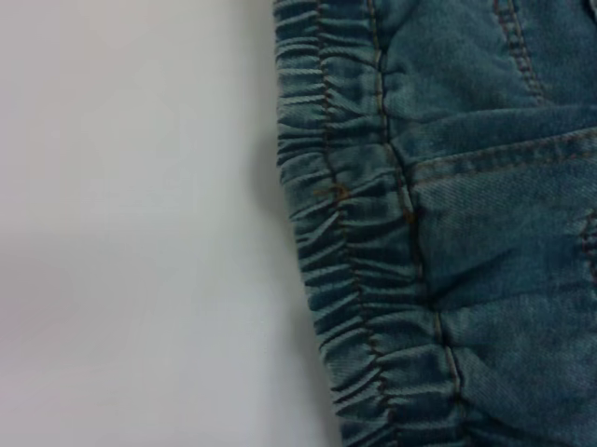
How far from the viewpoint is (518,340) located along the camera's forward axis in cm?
17.7

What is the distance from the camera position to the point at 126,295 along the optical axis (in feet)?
0.649

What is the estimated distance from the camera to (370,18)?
220 millimetres

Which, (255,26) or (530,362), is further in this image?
(255,26)

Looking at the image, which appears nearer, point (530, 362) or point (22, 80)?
point (530, 362)

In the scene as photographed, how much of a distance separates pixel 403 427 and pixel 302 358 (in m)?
0.038

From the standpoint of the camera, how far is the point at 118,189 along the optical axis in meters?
0.210

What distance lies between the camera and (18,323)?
19.7 cm

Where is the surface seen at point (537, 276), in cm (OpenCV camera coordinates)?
(7.9, 1.6, 18.4)

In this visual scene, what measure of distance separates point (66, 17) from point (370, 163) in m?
0.141

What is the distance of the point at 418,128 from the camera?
0.193m

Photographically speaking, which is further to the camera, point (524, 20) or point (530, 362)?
point (524, 20)

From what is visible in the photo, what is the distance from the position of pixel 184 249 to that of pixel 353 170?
0.215 ft

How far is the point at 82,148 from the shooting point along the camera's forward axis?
216 mm

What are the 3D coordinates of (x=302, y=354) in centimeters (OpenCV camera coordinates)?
(0.4, 4.2, 18.9)

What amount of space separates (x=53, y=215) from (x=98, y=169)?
23mm

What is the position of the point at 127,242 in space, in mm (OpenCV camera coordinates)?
(-58, 6, 203)

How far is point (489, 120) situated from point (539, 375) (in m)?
0.081

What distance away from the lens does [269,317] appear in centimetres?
19.3

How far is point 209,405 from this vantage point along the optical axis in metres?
0.186
